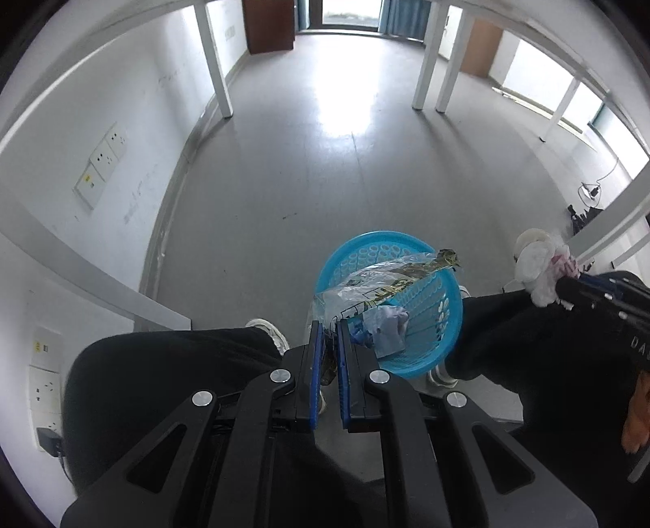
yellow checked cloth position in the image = no yellow checked cloth in view
blue plastic basket in view = yes
